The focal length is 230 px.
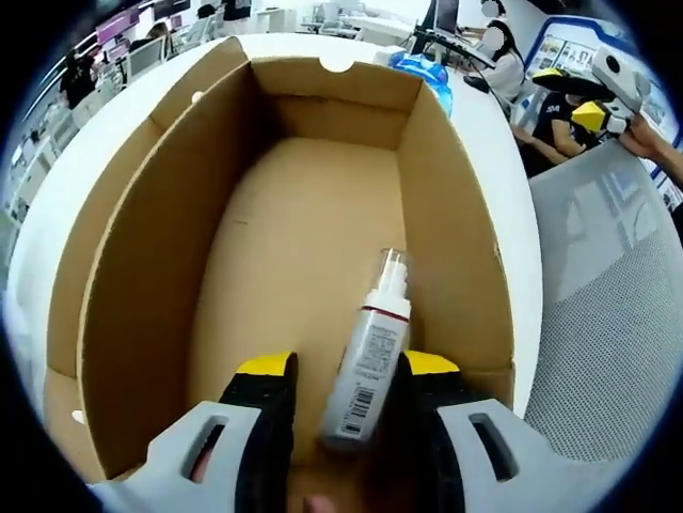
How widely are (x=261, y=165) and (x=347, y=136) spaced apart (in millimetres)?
90

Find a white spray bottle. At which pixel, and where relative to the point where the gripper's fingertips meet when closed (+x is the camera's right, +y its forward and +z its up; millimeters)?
(368, 353), offset (12, -23, 3)

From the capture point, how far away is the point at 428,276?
13.1cm

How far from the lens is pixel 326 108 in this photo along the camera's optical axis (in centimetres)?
17.7

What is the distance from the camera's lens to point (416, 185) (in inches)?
6.32

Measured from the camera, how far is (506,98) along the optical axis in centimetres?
102.0

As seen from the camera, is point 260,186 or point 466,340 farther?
point 260,186

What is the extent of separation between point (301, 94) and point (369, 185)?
0.351 ft

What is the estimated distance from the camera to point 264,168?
186 millimetres

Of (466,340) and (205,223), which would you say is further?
(205,223)

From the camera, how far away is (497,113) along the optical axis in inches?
15.27

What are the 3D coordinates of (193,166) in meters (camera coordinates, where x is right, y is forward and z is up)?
(-0.102, 0.113, 0.058)

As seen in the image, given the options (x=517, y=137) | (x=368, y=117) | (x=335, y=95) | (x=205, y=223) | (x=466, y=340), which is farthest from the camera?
(x=517, y=137)

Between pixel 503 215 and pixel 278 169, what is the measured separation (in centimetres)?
24.9

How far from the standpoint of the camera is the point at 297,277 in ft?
0.49

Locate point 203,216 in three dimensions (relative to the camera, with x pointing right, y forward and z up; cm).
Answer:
(-10.4, 13.5, 2.7)

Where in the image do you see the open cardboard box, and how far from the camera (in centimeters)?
[308, 245], 16.0 centimeters

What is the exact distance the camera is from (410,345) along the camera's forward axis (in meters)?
0.14

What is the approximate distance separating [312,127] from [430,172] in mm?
132
